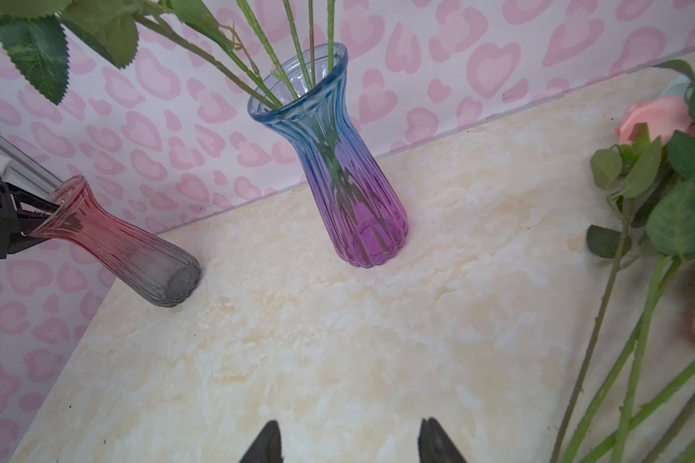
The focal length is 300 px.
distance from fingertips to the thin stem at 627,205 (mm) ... 332
